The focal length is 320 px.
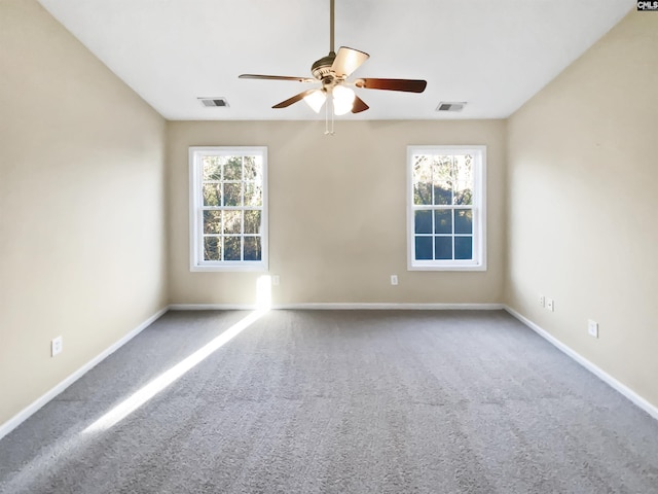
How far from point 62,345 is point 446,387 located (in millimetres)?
2812

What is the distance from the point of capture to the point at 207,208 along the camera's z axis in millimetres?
4359

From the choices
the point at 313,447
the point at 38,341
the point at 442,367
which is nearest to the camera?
the point at 313,447

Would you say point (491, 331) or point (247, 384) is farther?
point (491, 331)

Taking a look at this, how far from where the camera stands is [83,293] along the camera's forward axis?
2592mm

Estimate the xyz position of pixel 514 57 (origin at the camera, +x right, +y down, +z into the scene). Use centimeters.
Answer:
(159, -162, 275)

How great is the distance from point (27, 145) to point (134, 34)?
116 cm

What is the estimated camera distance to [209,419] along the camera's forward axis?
1.95m

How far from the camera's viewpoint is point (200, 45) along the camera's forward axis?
2598mm

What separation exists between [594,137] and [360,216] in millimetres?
2458

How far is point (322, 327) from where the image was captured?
11.8ft

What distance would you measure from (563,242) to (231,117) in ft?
13.0

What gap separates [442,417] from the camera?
196cm

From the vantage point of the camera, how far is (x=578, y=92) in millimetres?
2730

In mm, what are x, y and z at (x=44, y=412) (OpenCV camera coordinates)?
(-1808, 1049, 2043)

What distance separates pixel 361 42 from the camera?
2.56 metres

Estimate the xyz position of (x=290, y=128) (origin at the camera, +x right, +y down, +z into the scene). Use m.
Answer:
(-0.51, -1.56, 4.22)

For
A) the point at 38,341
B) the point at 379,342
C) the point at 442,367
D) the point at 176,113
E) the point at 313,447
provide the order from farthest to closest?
the point at 176,113 → the point at 379,342 → the point at 442,367 → the point at 38,341 → the point at 313,447

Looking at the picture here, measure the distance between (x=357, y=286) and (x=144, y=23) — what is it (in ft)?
11.1

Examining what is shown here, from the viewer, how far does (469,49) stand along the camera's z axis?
2.66 meters

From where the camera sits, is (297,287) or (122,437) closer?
(122,437)

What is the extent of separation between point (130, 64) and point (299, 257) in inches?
105

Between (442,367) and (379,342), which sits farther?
(379,342)
